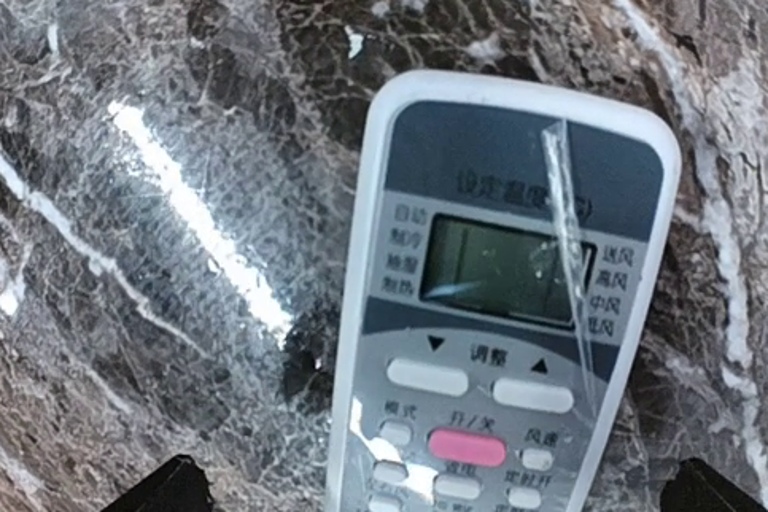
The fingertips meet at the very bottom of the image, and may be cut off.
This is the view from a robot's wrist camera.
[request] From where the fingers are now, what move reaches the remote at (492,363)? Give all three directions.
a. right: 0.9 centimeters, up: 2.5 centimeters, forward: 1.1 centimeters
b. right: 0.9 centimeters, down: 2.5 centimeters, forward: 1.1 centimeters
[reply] a
